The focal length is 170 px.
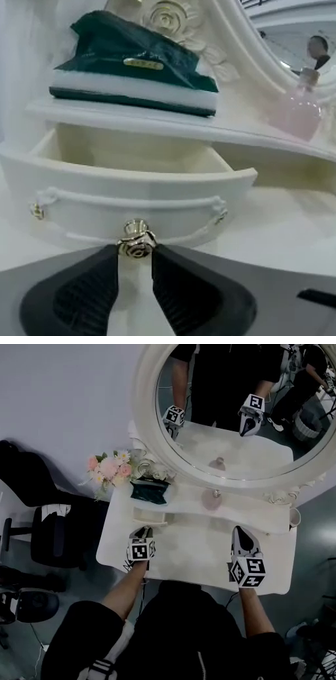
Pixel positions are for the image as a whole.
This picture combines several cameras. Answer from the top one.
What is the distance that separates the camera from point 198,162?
0.158 m

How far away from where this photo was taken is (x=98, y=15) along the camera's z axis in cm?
12.1

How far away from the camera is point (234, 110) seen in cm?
27.7

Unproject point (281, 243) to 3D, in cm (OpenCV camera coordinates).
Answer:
(14.5, 9.3, 19.2)

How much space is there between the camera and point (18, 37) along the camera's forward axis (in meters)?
0.113

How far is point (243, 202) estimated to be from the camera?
23.4 cm

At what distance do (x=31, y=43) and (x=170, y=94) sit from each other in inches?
6.60

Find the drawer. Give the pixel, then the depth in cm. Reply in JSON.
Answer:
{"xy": [128, 195], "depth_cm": 10.5}

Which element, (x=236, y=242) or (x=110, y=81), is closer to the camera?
(x=110, y=81)

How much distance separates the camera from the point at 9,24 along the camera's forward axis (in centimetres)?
10.1

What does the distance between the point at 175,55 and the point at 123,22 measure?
6.7 cm

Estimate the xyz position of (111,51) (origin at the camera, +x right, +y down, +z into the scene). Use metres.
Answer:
(-0.046, -0.104, 0.125)

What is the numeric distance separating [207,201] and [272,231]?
14.9cm

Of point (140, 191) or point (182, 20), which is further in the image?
point (182, 20)

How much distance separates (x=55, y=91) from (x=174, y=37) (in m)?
0.163

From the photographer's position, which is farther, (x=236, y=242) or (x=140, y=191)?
(x=236, y=242)

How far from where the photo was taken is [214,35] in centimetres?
20.9

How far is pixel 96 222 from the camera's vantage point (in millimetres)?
107

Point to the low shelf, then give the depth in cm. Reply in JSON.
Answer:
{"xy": [245, 137], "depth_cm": 15.9}
